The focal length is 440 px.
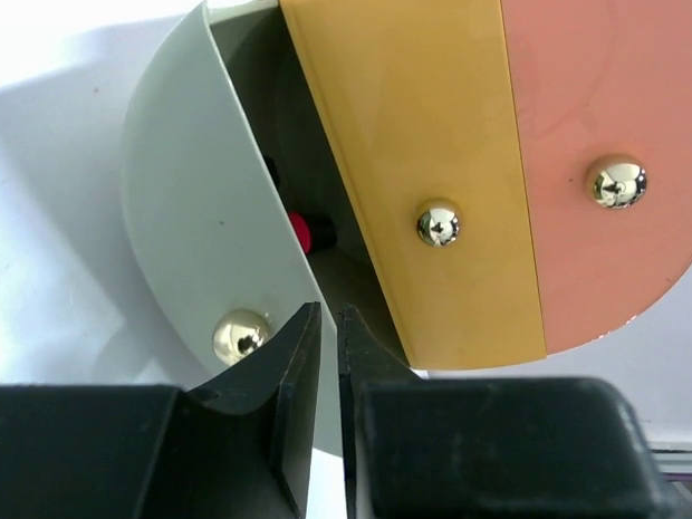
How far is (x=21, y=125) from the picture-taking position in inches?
6.45

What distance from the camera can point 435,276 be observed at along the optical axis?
227 millimetres

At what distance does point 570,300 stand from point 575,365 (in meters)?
0.463

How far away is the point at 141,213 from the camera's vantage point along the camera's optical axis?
0.158 metres

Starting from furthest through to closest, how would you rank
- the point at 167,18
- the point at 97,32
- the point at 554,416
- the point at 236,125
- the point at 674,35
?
the point at 167,18, the point at 97,32, the point at 674,35, the point at 236,125, the point at 554,416

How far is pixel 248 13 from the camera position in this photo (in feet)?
0.502

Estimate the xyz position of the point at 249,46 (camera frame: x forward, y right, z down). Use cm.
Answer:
(18.4, -4.1, -9.0)

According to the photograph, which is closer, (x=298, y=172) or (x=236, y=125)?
(x=236, y=125)

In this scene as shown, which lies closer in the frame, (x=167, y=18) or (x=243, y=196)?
(x=243, y=196)

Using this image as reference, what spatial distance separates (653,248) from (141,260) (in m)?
0.224

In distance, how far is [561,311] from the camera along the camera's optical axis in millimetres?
229

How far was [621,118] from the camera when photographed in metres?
0.171

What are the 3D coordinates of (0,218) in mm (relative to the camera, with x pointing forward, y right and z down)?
(152, -121, -14)

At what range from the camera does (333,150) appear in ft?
0.650

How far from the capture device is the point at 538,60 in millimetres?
164

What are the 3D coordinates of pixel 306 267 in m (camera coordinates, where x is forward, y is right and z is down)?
(0.155, -0.014, 0.003)

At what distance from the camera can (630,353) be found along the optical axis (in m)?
0.588

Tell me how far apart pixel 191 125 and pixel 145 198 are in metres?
0.035

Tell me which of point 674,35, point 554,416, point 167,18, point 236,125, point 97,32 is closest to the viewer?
point 554,416

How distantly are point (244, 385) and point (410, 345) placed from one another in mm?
188

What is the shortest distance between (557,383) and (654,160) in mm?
189

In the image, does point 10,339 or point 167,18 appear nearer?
point 10,339

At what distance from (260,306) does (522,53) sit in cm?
13.9
